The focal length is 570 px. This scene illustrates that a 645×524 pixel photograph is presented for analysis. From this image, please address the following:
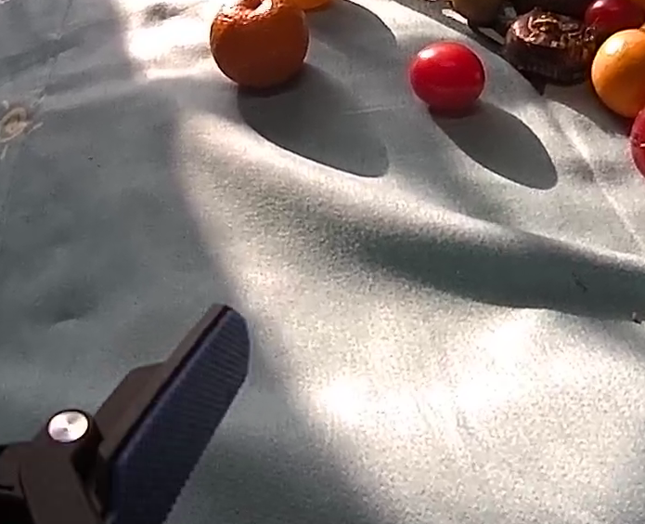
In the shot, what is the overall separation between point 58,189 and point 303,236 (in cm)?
12.0

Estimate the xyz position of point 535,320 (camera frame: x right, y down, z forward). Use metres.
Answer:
(0.063, 0.019, 0.165)

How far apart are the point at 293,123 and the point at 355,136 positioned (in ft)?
0.095

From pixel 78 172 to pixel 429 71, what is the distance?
0.161 m

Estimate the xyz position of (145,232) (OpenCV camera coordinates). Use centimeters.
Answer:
(-6.9, -0.9, 21.3)

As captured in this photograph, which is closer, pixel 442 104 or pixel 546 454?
pixel 546 454

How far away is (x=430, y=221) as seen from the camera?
19.0 cm

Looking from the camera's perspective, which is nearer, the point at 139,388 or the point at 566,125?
the point at 139,388

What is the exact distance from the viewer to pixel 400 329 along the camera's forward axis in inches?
6.76

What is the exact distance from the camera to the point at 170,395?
93mm

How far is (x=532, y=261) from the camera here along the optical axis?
0.172 metres

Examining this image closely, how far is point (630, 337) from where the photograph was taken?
152 millimetres

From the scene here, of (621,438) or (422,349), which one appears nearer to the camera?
(621,438)

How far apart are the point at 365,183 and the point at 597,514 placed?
139mm

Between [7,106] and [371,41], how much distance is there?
0.680 feet

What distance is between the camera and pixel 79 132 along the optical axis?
0.255 meters

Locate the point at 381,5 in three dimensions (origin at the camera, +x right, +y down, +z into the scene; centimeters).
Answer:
(2.8, -13.8, 28.6)

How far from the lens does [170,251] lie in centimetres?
20.6

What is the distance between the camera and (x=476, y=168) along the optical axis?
20.8cm

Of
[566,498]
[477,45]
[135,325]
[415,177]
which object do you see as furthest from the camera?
[477,45]

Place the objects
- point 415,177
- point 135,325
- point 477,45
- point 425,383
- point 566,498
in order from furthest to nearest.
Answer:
point 477,45 > point 415,177 > point 135,325 > point 425,383 > point 566,498

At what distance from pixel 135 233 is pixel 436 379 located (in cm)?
12.5

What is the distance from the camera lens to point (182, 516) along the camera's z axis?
14.2cm
